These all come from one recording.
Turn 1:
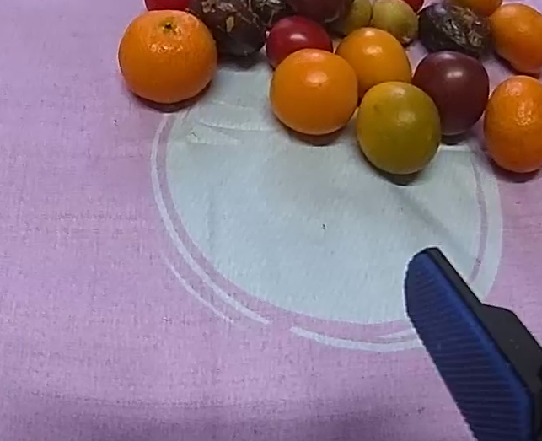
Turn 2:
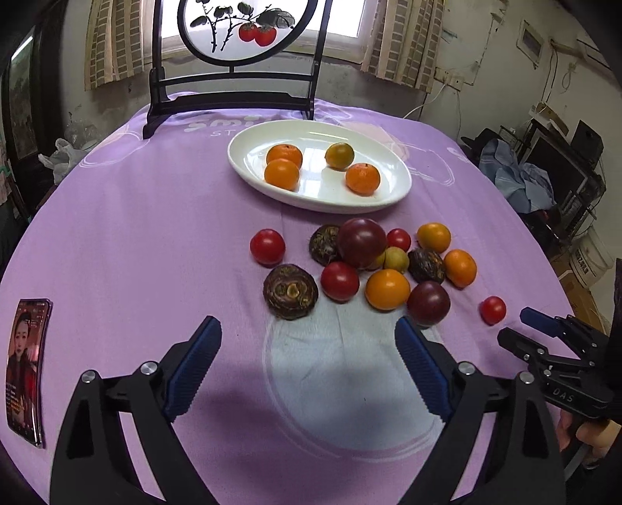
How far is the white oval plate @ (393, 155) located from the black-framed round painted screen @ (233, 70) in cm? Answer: 36.3
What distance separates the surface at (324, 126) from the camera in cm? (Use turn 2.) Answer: 38.9
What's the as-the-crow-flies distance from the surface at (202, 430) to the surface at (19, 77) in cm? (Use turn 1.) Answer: 19.2
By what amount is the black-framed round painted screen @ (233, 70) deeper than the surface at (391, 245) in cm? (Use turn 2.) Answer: 12.5
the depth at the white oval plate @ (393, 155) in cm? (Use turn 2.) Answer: 34.8
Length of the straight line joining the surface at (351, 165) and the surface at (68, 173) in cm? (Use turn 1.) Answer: 12.5
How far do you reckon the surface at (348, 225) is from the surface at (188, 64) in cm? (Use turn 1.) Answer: 9.8
